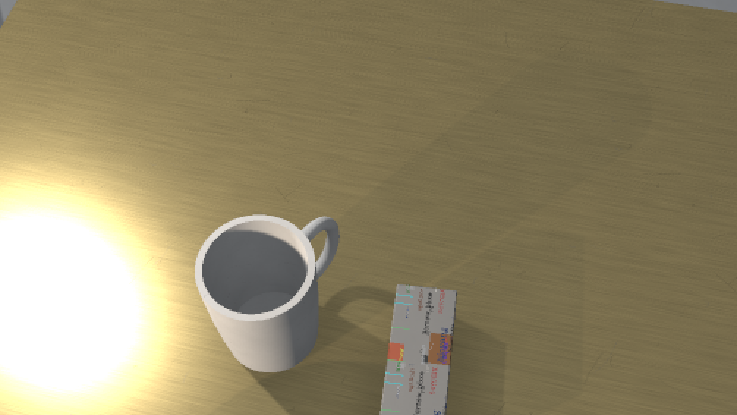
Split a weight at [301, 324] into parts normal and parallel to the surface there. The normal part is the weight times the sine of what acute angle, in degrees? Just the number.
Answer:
2
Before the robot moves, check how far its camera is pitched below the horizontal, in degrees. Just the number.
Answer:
57
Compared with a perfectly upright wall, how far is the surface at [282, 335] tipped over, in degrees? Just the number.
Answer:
2
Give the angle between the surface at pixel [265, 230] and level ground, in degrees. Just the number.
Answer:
89
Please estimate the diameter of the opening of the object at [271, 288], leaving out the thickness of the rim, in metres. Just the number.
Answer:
0.073
